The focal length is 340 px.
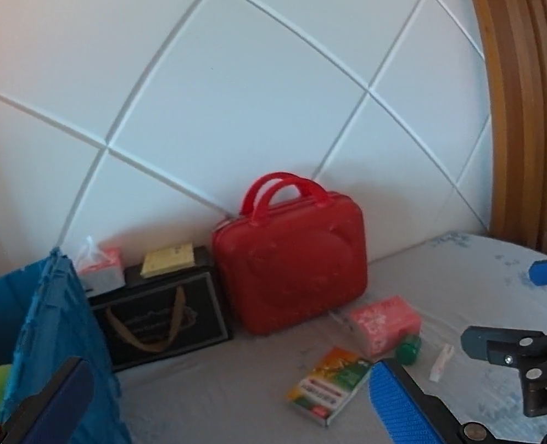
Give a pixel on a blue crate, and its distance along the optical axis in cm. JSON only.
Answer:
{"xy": [60, 325], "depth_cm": 30.8}

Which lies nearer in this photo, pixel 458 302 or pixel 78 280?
pixel 78 280

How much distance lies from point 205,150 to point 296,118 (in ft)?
0.686

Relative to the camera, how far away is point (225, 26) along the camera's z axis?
1.995 ft

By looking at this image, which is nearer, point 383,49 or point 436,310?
point 436,310

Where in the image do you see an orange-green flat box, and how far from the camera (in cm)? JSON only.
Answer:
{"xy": [330, 386], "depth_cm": 49.3}

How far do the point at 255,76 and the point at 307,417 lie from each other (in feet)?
2.109

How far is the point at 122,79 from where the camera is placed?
1.874 ft

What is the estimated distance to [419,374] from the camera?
500 millimetres

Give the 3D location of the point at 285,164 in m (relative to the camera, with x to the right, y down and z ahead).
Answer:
(0.028, -0.125, 0.737)

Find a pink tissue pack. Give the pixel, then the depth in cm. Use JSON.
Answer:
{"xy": [385, 322], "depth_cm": 56.9}

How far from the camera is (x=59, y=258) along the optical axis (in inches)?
18.00

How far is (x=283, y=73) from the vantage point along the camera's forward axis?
677 millimetres

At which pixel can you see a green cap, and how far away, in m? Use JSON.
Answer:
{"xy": [408, 351], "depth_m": 0.518}

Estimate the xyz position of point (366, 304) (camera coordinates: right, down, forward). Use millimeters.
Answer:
(208, 176, 711)

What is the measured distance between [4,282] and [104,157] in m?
0.311

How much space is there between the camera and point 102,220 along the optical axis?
63.4 cm

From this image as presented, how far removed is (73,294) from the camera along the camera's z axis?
42.6cm

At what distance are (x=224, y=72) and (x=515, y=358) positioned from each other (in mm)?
666

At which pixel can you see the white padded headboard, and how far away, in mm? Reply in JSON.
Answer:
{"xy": [185, 51], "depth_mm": 597}

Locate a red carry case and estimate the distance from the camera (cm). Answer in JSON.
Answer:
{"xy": [289, 259], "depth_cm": 60.5}

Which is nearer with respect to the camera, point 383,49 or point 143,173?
point 143,173

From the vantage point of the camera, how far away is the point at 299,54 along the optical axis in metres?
0.675
